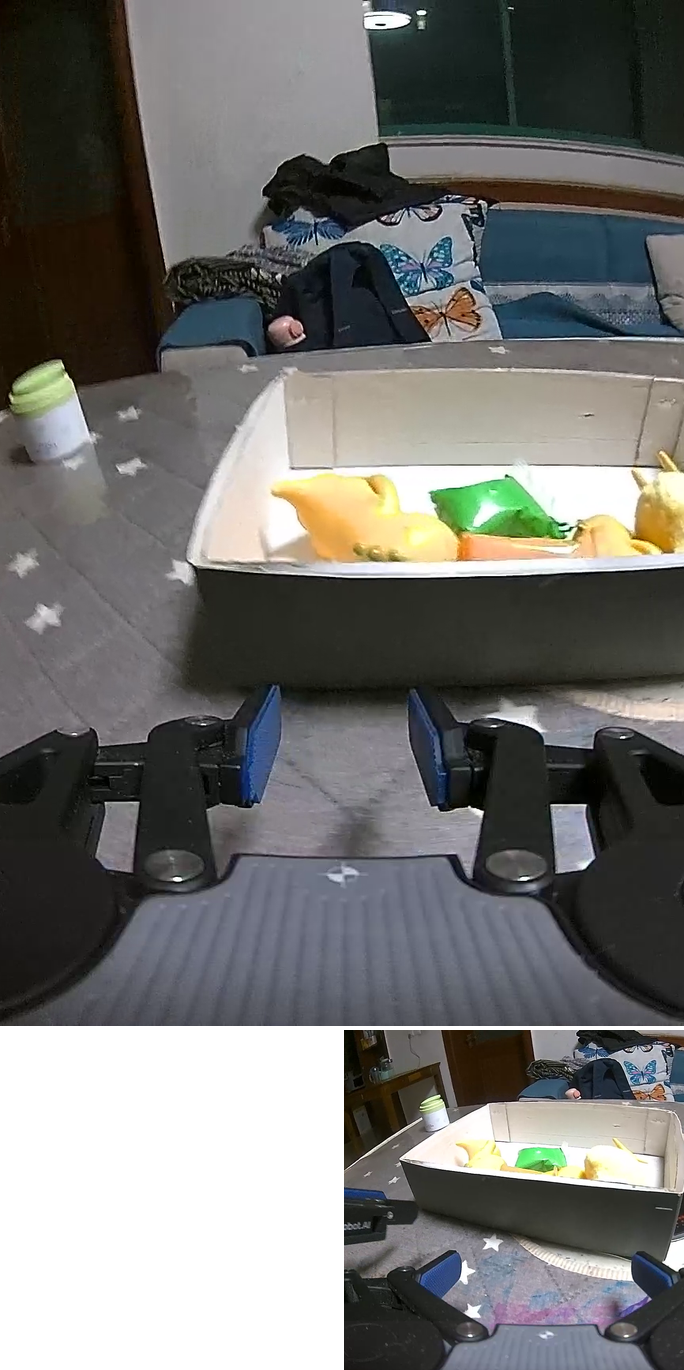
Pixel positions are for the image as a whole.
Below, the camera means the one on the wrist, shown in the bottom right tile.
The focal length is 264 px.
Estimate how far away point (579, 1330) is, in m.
0.056
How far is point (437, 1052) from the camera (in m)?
2.129
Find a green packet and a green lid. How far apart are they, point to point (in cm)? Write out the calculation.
Green packet: at (541, 1158), depth ≈ 29.9 cm
Green lid: at (432, 1103), depth ≈ 55.0 cm
Gap in the image plane ≈ 30.5 cm
Depth gap = 55.0 - 29.9 = 25.1 cm
Total distance = sqrt(gap in the image plane^2 + depth gap^2) = sqrt(30.5^2 + 25.1^2) = 39.5 cm
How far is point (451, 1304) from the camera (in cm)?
19.0
